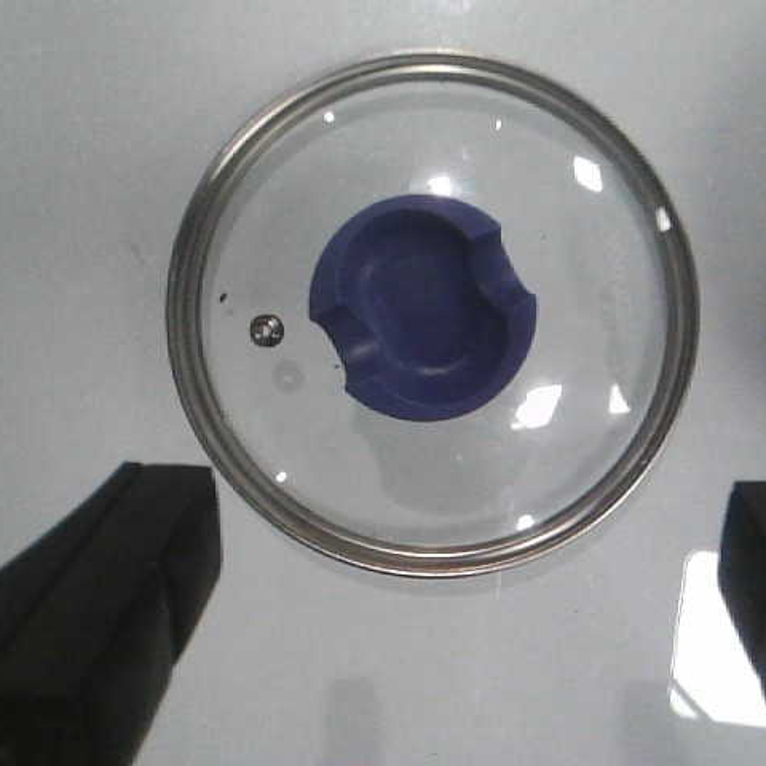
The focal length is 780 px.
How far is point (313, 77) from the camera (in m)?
0.264
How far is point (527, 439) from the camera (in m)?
0.264
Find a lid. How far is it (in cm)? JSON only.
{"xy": [431, 302], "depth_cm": 21.2}
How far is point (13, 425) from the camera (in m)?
0.263
